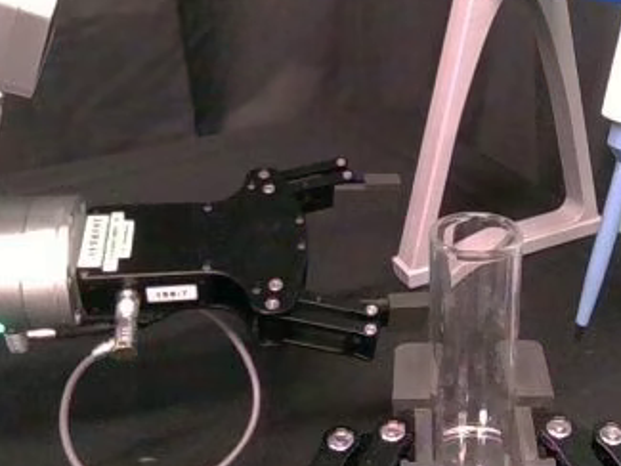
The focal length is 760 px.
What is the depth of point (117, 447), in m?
0.376
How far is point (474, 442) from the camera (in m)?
0.143
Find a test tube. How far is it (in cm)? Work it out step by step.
Position in the image: (492, 285)
Opposite edges: (436, 365), (513, 365)
Apparent span = 513 - 436 = 77 px
Physical span ≈ 1.5 cm
Distance from the camera = focal length * physical span / apparent span = 760 * 1.5 / 77 = 14.8 cm
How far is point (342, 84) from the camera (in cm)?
84.3
